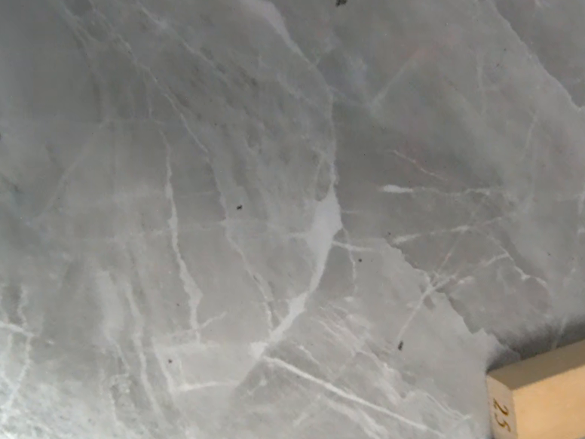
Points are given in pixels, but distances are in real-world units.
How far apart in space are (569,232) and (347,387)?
0.315 ft

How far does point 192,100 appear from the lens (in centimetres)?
14.4

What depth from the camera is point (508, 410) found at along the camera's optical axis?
173 mm

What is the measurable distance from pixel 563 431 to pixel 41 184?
182mm

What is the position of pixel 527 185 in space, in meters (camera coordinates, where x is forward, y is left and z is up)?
(0.177, -0.081, 0.011)

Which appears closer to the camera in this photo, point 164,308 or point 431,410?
point 164,308

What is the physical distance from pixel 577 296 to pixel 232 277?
0.421 feet

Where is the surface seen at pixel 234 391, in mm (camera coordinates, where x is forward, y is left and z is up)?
(156, 18, -49)

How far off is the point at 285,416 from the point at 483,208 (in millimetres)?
92

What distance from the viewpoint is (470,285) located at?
0.17 m

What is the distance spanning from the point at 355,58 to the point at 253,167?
0.04 m

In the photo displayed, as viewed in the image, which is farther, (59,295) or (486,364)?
(486,364)

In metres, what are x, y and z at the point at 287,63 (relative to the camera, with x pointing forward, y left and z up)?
(0.150, 0.002, 0.043)

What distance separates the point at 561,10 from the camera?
0.17 m

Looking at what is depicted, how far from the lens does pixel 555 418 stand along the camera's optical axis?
0.17 meters

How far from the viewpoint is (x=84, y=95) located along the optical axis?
13.6 cm

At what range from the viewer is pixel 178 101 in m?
0.14

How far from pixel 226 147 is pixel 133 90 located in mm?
29

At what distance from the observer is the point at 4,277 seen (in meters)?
0.14

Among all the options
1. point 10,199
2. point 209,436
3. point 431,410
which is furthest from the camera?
point 431,410

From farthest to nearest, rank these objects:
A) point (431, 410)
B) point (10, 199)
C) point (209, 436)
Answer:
point (431, 410) → point (209, 436) → point (10, 199)

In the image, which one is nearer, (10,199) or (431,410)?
(10,199)

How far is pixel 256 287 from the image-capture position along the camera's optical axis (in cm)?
15.5
